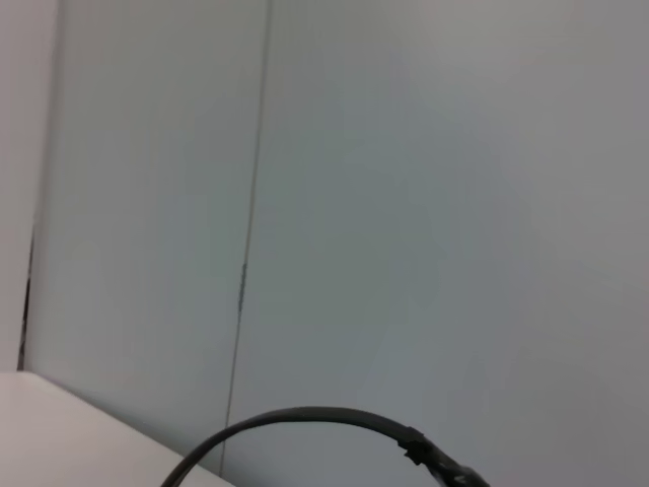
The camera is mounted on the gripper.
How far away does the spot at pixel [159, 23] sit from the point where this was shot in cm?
67.6 centimeters
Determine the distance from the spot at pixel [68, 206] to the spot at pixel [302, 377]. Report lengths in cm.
42.5 centimeters
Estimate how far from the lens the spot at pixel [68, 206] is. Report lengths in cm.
78.5 centimeters
